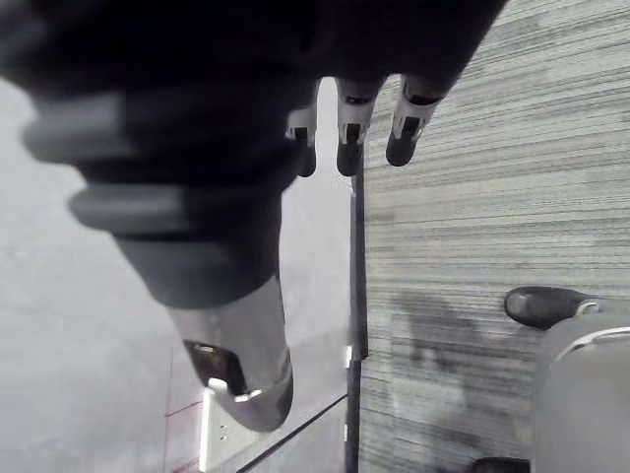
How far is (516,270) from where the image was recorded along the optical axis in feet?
1.723

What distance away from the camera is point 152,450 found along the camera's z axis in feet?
0.837

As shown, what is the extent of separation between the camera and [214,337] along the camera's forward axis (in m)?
0.075

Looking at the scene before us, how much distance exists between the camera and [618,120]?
48.4 centimetres

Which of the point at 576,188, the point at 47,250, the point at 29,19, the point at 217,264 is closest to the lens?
the point at 29,19

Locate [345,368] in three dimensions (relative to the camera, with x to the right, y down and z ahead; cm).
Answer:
(7.9, 24.9, 60.9)

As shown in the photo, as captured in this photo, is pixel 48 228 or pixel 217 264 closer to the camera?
pixel 217 264

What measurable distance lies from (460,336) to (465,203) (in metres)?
0.256

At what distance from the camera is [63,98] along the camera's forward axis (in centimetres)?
3.8

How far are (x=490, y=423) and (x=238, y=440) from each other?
0.438m

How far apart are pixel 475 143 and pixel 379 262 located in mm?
305

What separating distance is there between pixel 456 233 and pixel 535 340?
224 mm

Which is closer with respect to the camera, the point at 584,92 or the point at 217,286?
the point at 217,286

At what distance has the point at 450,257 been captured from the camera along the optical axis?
0.581 meters

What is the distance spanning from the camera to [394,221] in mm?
646

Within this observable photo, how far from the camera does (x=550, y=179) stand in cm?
52.2

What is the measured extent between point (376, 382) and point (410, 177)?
440 millimetres

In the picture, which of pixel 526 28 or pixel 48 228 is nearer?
pixel 48 228

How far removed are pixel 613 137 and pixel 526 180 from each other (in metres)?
0.142

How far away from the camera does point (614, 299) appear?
0.457m

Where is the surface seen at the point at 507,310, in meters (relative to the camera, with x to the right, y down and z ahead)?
(0.355, 0.113, 0.522)

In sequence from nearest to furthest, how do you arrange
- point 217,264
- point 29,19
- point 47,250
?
point 29,19 → point 217,264 → point 47,250

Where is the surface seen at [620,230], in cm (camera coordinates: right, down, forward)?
(50.5, -2.7, 46.6)
